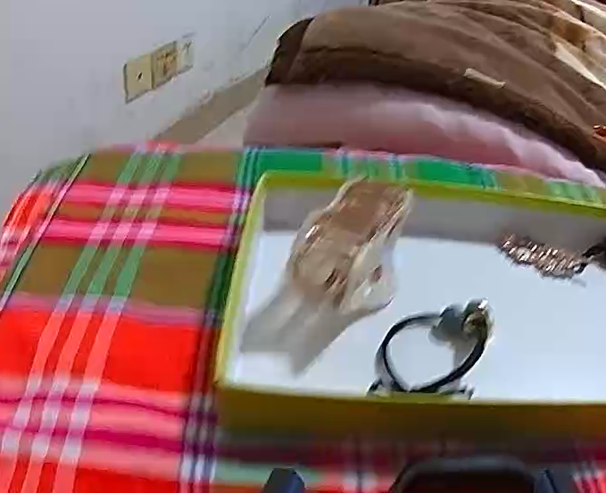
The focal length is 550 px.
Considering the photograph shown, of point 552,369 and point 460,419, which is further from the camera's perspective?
point 552,369

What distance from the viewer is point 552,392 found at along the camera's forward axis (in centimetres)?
23.1

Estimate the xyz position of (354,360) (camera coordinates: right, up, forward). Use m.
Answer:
(0.023, -0.052, 0.246)

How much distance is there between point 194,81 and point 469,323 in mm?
1270

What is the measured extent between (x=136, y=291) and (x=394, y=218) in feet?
0.444

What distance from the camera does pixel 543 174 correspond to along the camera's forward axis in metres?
0.489

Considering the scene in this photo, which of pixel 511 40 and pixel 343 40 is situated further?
pixel 511 40

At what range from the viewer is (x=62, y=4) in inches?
34.81

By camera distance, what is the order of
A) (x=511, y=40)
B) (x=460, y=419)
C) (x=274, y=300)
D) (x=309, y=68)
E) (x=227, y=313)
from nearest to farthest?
(x=460, y=419) < (x=227, y=313) < (x=274, y=300) < (x=309, y=68) < (x=511, y=40)

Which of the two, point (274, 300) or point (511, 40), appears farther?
point (511, 40)

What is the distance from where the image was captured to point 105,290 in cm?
27.6

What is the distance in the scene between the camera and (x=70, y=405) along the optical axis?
0.218 metres

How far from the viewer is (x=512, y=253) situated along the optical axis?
30.9 cm

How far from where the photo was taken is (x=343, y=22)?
56.8 cm

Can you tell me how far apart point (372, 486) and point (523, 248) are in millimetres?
184

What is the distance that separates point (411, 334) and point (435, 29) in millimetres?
438

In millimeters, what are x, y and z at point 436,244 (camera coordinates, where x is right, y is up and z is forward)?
(78, 2, 317)

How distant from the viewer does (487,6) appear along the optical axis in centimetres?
73.9

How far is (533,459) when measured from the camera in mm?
203

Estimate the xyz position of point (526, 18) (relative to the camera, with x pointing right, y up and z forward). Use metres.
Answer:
(0.322, 0.368, 0.752)

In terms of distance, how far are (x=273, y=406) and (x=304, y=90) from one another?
41.2 cm

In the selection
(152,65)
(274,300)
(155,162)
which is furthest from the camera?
(152,65)

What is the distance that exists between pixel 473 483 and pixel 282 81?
0.461 metres
